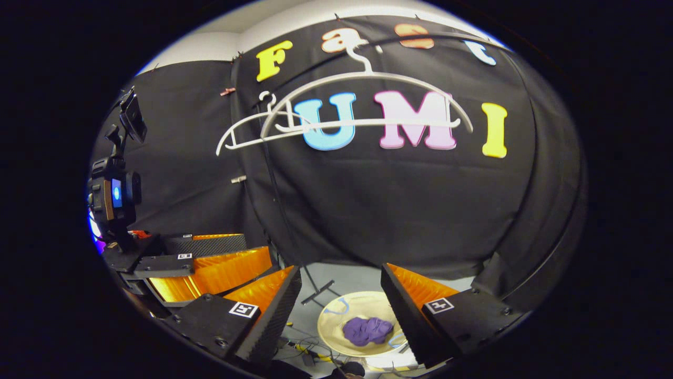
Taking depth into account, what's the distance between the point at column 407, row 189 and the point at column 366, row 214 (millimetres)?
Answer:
251 millimetres.
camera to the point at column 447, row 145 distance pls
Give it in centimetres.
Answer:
57.0 centimetres.
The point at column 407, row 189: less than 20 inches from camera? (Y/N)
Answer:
N.
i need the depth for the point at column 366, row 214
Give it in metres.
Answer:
0.842 metres.
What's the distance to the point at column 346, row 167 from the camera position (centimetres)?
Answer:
77.4 centimetres.
